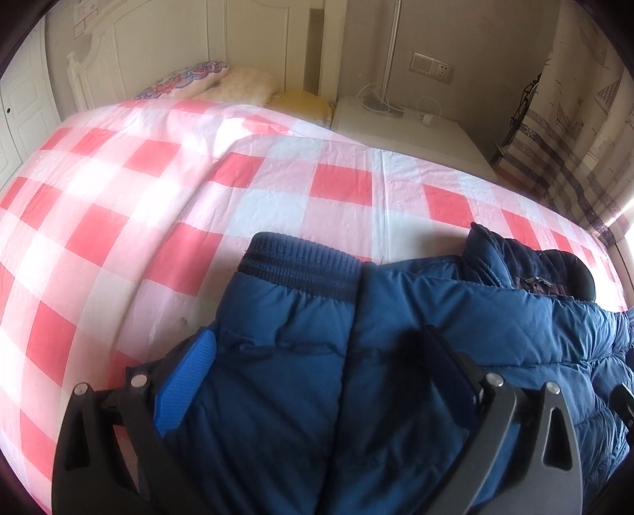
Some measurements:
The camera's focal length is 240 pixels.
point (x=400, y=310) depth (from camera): 11 cm
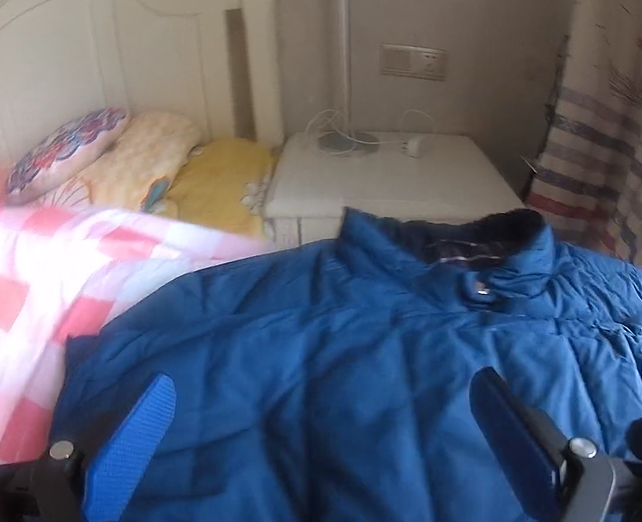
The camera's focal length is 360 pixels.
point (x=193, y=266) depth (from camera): 31 cm
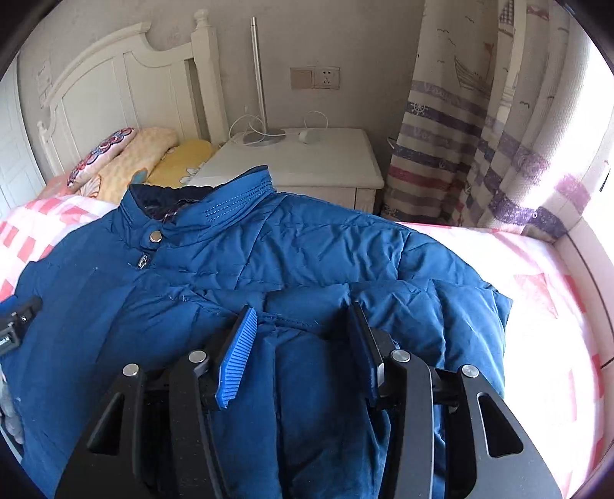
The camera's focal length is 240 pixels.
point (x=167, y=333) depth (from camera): 10 cm
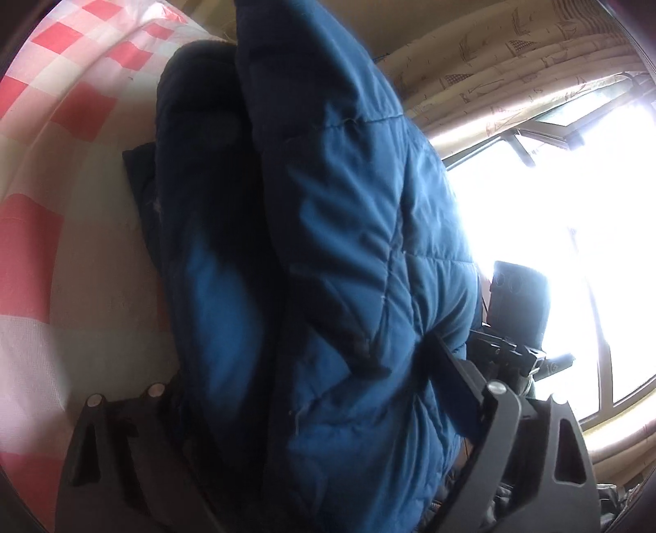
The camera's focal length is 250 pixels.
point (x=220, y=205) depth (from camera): 8 cm
